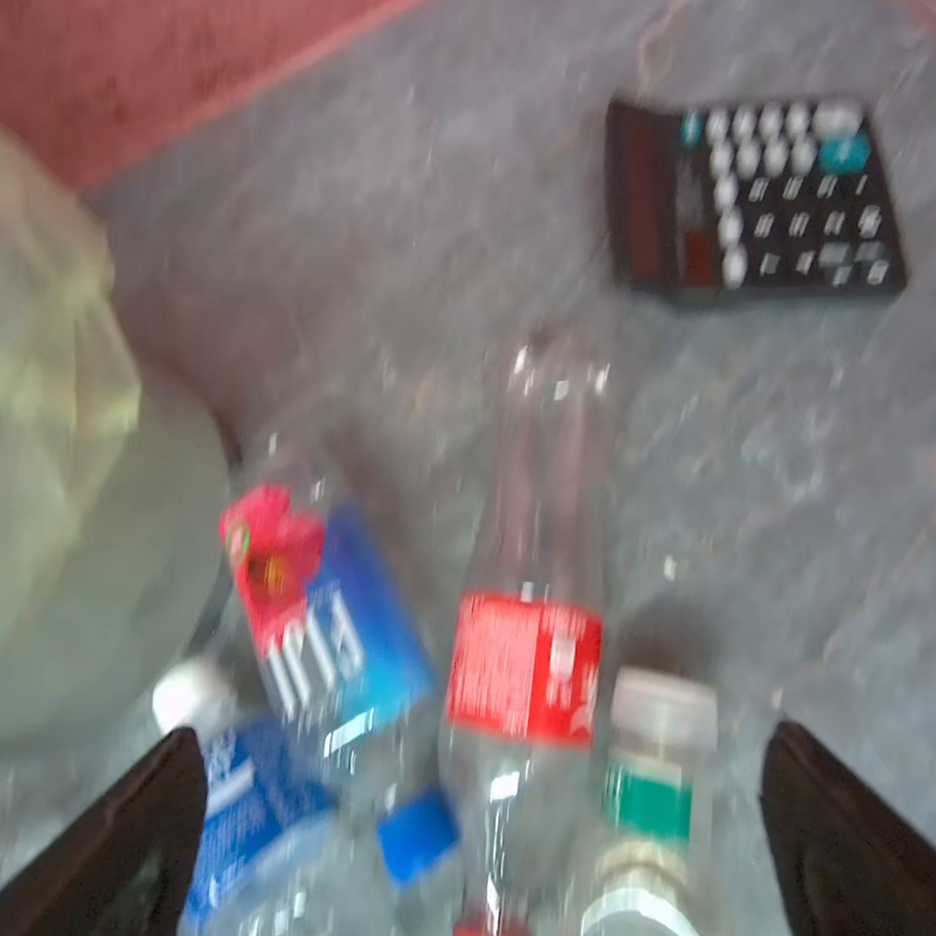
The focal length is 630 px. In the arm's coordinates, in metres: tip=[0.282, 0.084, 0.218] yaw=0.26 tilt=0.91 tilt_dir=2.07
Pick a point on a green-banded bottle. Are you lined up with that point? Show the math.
Green-banded bottle: pixel (648, 787)
Where the gripper would land if lowered vertically: (607, 727)
Offset right in the image ~ 0.014 m
Offset up in the image ~ -0.018 m
Image right, in the arm's axes = (cos(yaw), sin(yaw)) = (cos(0.26), sin(0.26)) = (0.966, 0.257)
Image up, in the arm's axes = (-sin(yaw), cos(yaw)) = (-0.257, 0.966)
Move = offset right * image right + offset up * image up = 0.014 * (0.966, 0.257) + (-0.018) * (-0.257, 0.966) = (0.018, -0.014) m
Goal = tip + move = (0.282, 0.084) + (0.018, -0.014) = (0.300, 0.070) m
Length of the move = sqrt(0.018**2 + (-0.014)**2) = 0.023 m
Lined up (within 0.02 m)? 0.023 >= 0.02, so no
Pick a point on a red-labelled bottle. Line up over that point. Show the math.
Red-labelled bottle: pixel (527, 667)
Where the gripper would land if lowered vertically: (607, 727)
Offset right in the image ~ -0.027 m
Offset up in the image ~ 0.020 m
Image right, in the arm's axes = (cos(yaw), sin(yaw)) = (cos(0.26), sin(0.26)) = (0.966, 0.257)
Image up, in the arm's axes = (-sin(yaw), cos(yaw)) = (-0.257, 0.966)
Move = offset right * image right + offset up * image up = -0.027 * (0.966, 0.257) + 0.020 * (-0.257, 0.966) = (-0.031, 0.012) m
Goal = tip + move = (0.282, 0.084) + (-0.031, 0.012) = (0.251, 0.096) m
Length of the move = sqrt((-0.031)**2 + 0.012**2) = 0.033 m
Lined up already (within 0.02 m)? 0.033 >= 0.02, so no
